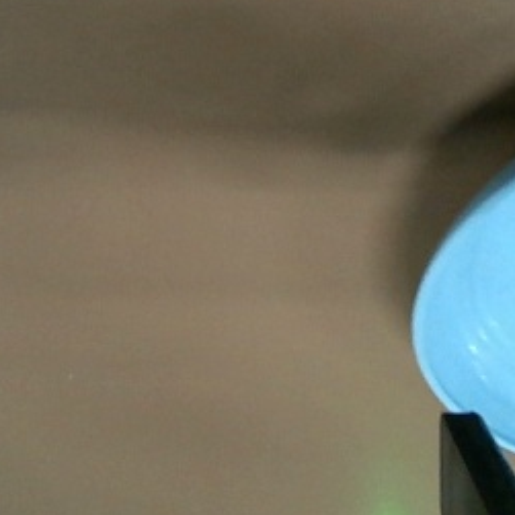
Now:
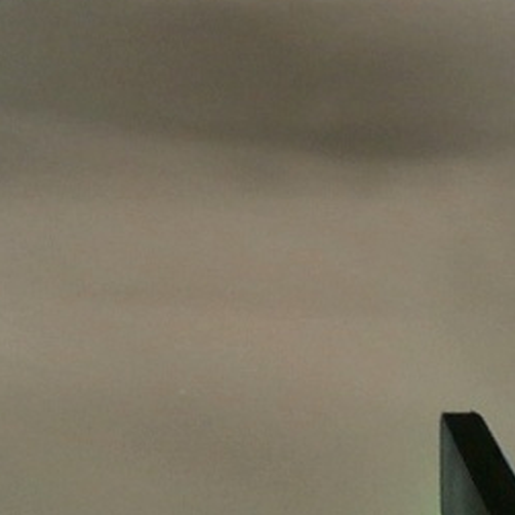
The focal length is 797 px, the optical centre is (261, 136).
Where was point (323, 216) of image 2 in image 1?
[160, 186]
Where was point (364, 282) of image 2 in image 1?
[211, 249]
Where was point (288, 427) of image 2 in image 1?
[166, 393]
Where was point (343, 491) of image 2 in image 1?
[230, 454]
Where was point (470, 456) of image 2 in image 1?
on the gripper
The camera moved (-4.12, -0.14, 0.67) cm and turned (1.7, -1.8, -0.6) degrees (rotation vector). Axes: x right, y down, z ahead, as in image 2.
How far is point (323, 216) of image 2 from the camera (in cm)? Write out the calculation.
Match in image 1: (160, 186)
Lens distortion: small
Corrected for the turn = (160, 186) rotated by (-1.7, 1.8, 0.6) degrees = (185, 209)
Shift in x = 185 - 323 = -138 px
Pixels from centre = 185 - 261 = -76 px
Depth = (focal length * move right - pixels from centre * move ahead) / shift = (797 * (-4.12) - (-76) * 0.67) / (-138) = (-3283.64 - (-50.92)) / (-138) = -3232.72 / (-138) = 23.4 cm
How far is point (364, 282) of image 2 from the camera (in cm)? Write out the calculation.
Match in image 1: (211, 249)
Lens distortion: small
Corrected for the turn = (211, 249) rotated by (-1.7, 1.8, 0.6) degrees = (235, 273)
Shift in x = 235 - 364 = -129 px
Pixels from centre = 235 - 261 = -26 px
Depth = (focal length * move right - pixels from centre * move ahead) / shift = (797 * (-4.12) - (-26) * 0.67) / (-129) = (-3283.64 - (-17.42)) / (-129) = -3266.22 / (-129) = 25.3 cm
